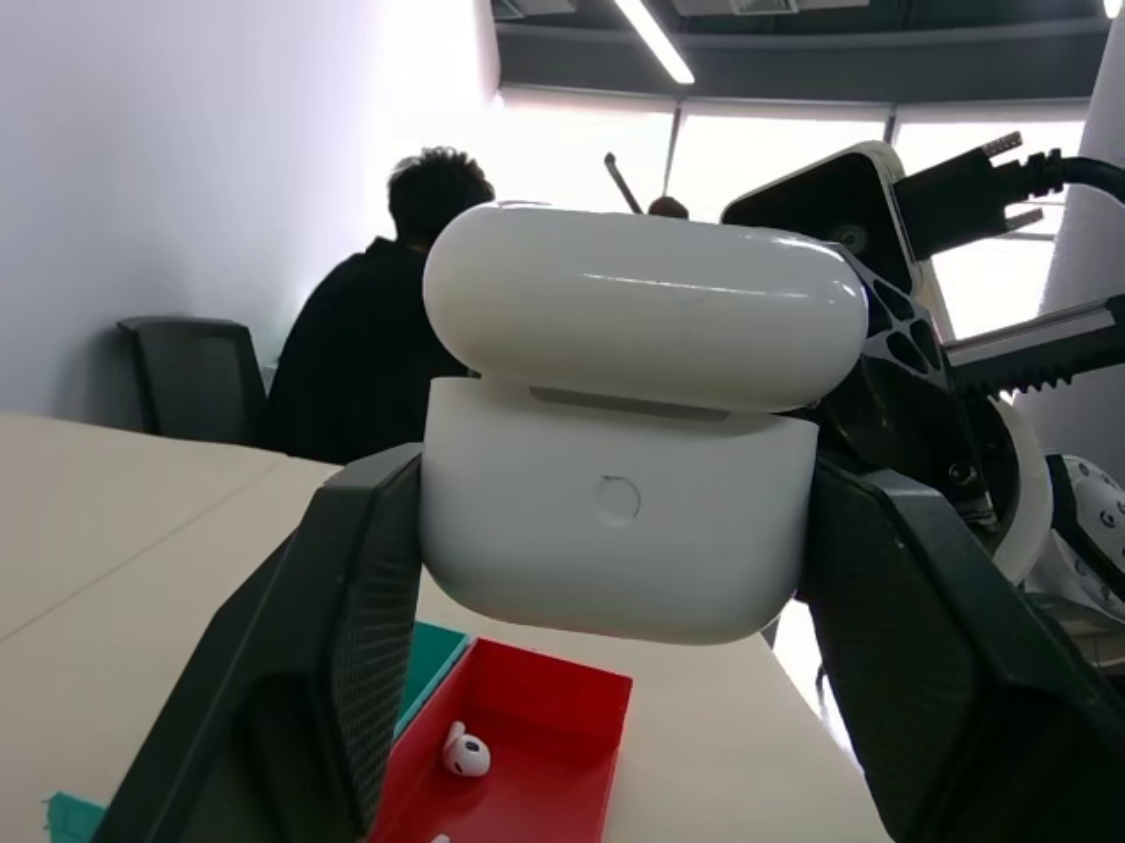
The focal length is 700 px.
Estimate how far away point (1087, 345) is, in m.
0.132
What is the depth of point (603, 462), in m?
0.086
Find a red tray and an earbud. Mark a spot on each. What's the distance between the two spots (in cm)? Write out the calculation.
Red tray: pixel (549, 715), depth ≈ 32.4 cm
Earbud: pixel (466, 756), depth ≈ 28.1 cm
Difference across the image ≈ 3.3 cm
Depth difference = 32.4 − 28.1 = 4.3 cm
Straight-line distance = √(difference across the image² + depth difference²) = √(3.3² + 4.3²) = 5.4 cm
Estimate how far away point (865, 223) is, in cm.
16.7
